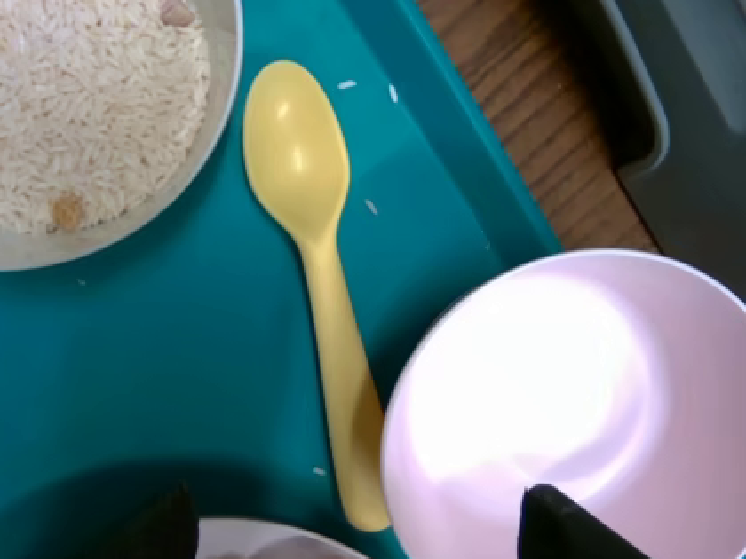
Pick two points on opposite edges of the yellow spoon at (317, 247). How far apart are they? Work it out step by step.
Real span ≈ 16.0 cm
Edges: (272, 65), (388, 526)
Span in pixels = sqrt((388 - 272)^2 + (526 - 65)^2) = 475 px
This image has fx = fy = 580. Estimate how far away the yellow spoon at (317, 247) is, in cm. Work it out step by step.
Distance = focal length * real span / span in pixels = 580 * 16.0 / 475 = 19.5 cm
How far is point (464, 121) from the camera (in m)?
0.192
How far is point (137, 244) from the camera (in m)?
0.189
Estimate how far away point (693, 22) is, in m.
0.158
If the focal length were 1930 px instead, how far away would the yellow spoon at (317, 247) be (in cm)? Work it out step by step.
Distance = focal length * real span / span in pixels = 1930 * 16.0 / 475 = 65.0 cm
